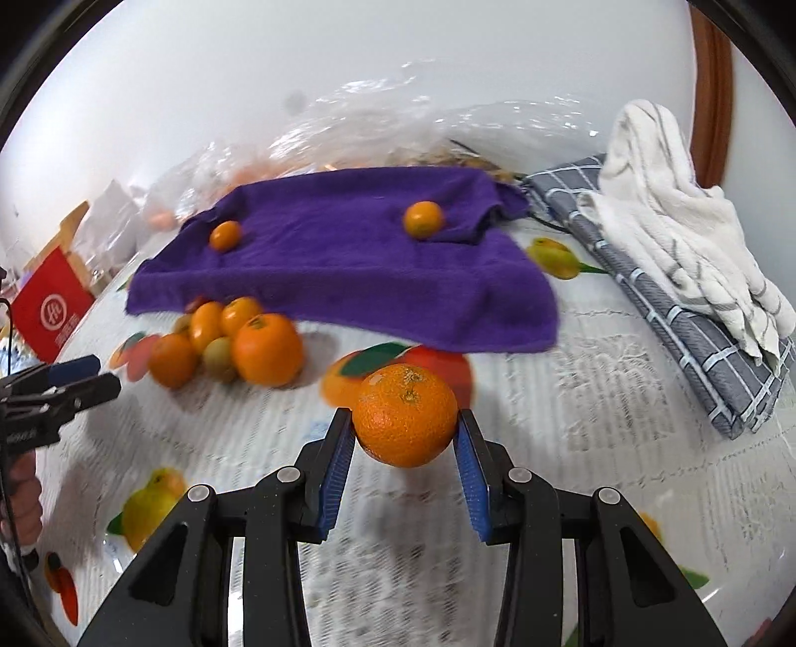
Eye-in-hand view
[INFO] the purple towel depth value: 25.4 centimeters.
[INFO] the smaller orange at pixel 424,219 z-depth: 23.3 centimeters.
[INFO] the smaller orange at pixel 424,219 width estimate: 3.5 centimeters.
